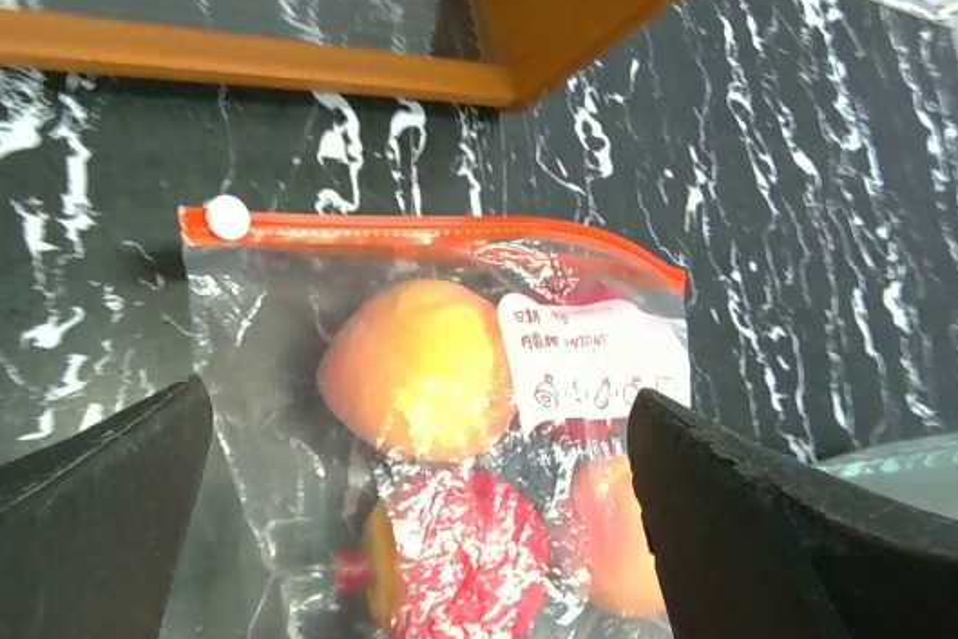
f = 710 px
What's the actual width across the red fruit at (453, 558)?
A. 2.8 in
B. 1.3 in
A. 2.8 in
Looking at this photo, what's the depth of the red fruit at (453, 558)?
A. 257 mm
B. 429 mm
A. 257 mm
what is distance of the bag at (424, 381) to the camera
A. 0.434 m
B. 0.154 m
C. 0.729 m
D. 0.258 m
D. 0.258 m
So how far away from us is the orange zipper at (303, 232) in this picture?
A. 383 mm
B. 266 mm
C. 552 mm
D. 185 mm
B. 266 mm
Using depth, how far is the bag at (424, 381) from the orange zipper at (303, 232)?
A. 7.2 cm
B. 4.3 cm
A. 7.2 cm
